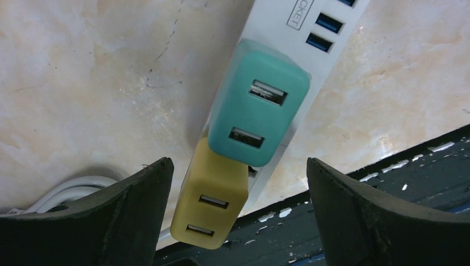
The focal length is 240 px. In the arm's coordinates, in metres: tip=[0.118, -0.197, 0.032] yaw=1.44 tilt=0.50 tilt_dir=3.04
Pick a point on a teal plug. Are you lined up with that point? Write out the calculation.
Teal plug: at (258, 111)
Spot straight below the gripper: (238, 163)
Gap right in the picture ≈ 0.008 m
Gap up in the picture ≈ 0.049 m
Picture right, in the arm's axes = (cos(yaw), sin(yaw)) = (cos(1.44), sin(1.44)) = (0.130, 0.991)
Picture up, in the arm's axes = (-sin(yaw), cos(yaw)) = (-0.991, 0.130)
Move = gap right × picture right + gap up × picture up = 0.008 × (0.130, 0.991) + 0.049 × (-0.991, 0.130) = (-0.048, 0.014) m
New position = tip + move = (0.118, -0.197) + (-0.048, 0.014) = (0.070, -0.183) m
Length of the move = √((-0.048)² + 0.014²) = 0.050 m
Lined up (within 0.02 m)? 0.050 ≥ 0.02, so no
